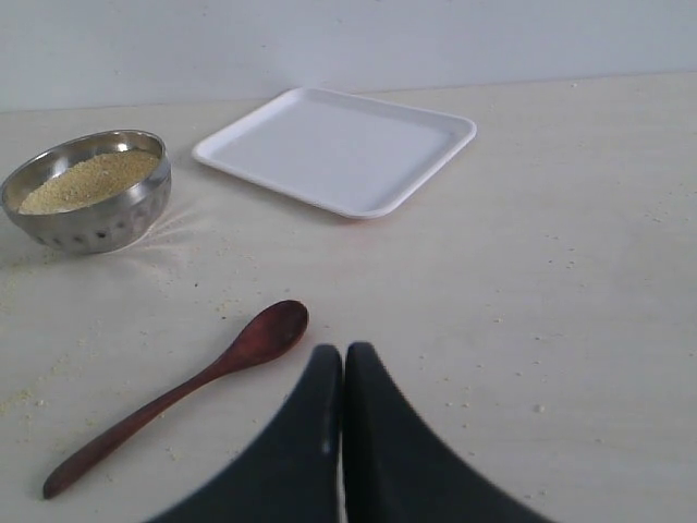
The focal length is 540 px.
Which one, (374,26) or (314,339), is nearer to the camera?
(314,339)

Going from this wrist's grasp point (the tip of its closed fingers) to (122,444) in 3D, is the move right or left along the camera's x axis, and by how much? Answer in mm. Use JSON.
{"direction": "left", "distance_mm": 130}

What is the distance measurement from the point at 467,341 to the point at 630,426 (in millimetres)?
98

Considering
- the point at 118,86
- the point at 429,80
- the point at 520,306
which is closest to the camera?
the point at 520,306

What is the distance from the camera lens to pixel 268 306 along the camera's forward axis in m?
0.392

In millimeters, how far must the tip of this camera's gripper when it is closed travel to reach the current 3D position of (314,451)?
45

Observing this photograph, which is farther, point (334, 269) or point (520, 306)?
point (334, 269)

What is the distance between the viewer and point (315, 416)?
0.085 metres

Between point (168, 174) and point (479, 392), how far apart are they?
1.016 ft

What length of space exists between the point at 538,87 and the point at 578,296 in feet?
1.100

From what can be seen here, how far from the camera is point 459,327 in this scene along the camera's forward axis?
0.353 meters

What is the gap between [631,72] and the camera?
60.3 centimetres

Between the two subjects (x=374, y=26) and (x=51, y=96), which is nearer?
(x=374, y=26)

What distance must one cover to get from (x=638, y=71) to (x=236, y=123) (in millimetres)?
452

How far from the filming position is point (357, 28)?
621 mm

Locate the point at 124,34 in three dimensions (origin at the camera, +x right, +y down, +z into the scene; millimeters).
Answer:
(-272, -252, 667)

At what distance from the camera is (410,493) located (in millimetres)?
65

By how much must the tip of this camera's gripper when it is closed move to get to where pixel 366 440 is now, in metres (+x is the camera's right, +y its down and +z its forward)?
(0.004, -0.002, -0.041)

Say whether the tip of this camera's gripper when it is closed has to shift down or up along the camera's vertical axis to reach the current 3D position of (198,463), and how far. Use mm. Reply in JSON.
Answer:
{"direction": "down", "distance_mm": 93}

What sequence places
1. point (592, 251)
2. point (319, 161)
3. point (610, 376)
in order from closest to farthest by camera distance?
point (610, 376)
point (592, 251)
point (319, 161)

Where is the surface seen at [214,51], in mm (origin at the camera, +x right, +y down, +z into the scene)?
(-163, -230, 665)

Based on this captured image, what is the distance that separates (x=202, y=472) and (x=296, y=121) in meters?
0.423

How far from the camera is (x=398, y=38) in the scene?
2.036ft

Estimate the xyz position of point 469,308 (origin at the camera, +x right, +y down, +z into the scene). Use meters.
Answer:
(0.084, 0.048, 0.365)

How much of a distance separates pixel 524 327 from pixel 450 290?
57mm

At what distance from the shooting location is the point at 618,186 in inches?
17.74

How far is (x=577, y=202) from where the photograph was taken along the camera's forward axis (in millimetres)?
441
